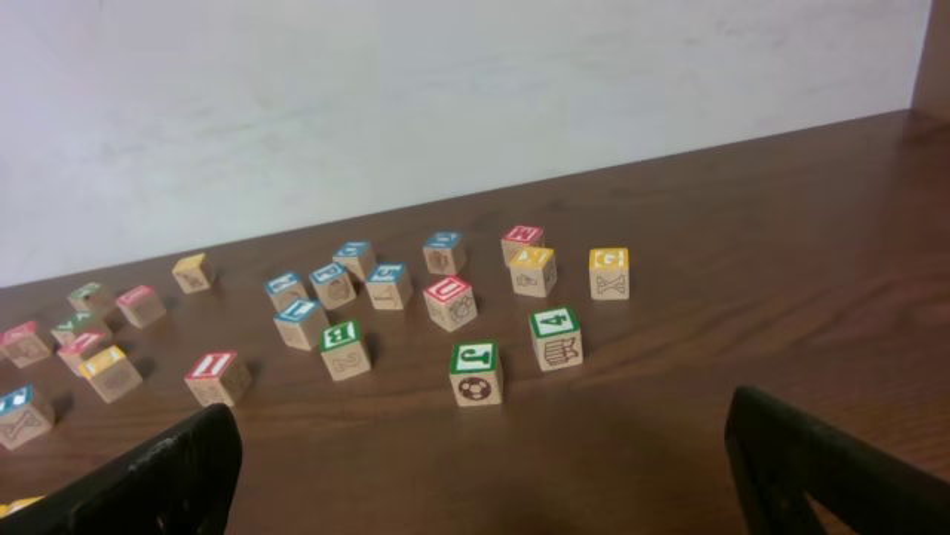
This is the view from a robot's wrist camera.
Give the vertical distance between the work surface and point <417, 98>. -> It's 5.1 in up.
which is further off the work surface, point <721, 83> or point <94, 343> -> Point <721, 83> is higher.
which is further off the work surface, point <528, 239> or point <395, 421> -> Point <528, 239> is higher.
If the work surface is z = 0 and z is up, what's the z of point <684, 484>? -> Its height is 0.0 in.
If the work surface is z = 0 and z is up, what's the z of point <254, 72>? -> It's 7.6 in up.
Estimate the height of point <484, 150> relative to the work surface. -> Its height is 2.0 in.
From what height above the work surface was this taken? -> It's 9.6 in up.
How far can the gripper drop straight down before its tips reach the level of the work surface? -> I'd estimate 6.6 in.
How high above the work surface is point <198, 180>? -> It's 3.5 in up.
